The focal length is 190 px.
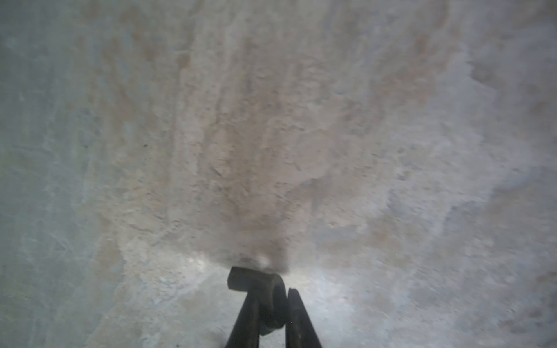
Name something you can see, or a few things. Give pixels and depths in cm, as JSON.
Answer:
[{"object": "small black fastener", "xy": [251, 278], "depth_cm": 9.7}]

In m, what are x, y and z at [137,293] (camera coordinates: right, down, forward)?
(-0.072, 0.055, 0.106)

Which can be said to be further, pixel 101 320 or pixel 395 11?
pixel 101 320

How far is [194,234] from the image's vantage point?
99 mm

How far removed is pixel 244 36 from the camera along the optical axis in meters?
0.080

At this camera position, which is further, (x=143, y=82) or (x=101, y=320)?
(x=101, y=320)

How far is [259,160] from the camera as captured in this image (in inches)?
3.61

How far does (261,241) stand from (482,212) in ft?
0.385

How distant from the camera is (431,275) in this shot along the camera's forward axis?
0.110 metres

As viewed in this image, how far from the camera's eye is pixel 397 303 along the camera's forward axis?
0.114 meters

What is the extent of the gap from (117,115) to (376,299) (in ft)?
0.525

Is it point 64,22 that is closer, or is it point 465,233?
point 64,22

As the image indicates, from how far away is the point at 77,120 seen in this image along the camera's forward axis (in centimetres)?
8.5

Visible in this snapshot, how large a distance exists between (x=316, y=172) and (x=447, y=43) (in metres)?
0.075

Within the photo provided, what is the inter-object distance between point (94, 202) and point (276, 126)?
93 mm

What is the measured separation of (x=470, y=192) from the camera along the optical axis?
9.9 cm

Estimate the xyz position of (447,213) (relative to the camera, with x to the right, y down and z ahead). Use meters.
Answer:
(0.094, 0.014, 0.102)

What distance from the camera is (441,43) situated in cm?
8.3
